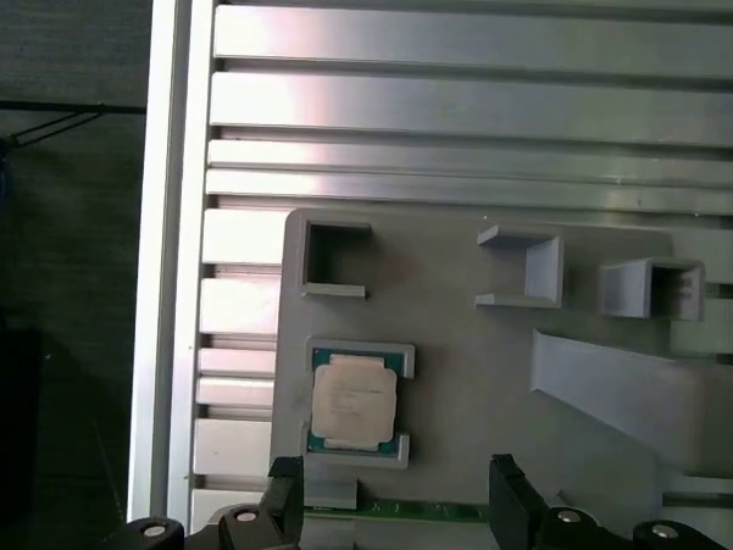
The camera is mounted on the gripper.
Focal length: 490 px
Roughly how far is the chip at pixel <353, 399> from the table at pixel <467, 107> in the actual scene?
Approximately 175 millimetres
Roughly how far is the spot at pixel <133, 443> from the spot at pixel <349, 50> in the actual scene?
Approximately 256 millimetres
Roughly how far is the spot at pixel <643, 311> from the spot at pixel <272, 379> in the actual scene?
Approximately 195 millimetres
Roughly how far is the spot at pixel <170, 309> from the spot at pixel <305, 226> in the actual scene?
Approximately 105 millimetres
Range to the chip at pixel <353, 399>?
Approximately 250 millimetres
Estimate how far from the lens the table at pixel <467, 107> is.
Approximately 279 millimetres
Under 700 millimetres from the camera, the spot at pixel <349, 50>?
Yes
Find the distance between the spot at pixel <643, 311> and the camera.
Approximately 228 millimetres
